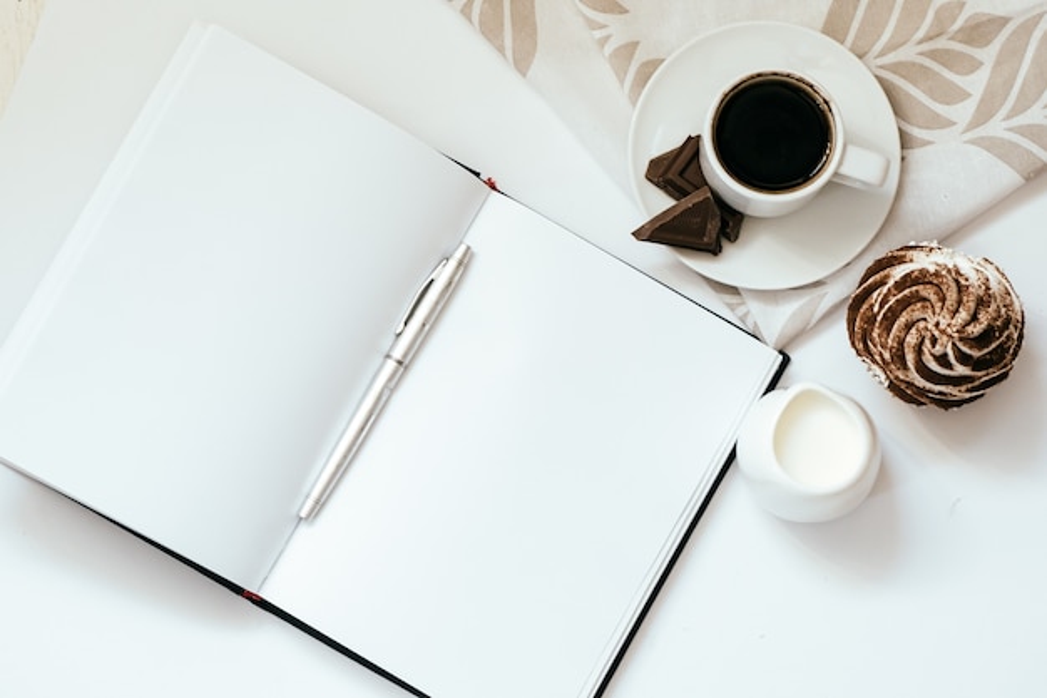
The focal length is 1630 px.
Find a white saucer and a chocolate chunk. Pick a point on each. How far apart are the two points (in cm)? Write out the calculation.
White saucer: at (830, 210), depth: about 73.3 cm
Chocolate chunk: at (686, 225), depth: about 72.0 cm
Difference across the image: about 6.6 cm
Depth difference = 73.3 - 72.0 = 1.3 cm
Total distance = sqrt(difference across the image^2 + depth difference^2) = sqrt(6.6^2 + 1.3^2) = 6.7 cm
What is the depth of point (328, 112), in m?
0.704
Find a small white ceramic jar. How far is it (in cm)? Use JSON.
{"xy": [808, 452], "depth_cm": 70.6}
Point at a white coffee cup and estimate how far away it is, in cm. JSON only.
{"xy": [780, 144], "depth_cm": 71.2}
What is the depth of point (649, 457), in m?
0.736
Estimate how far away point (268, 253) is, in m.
0.703
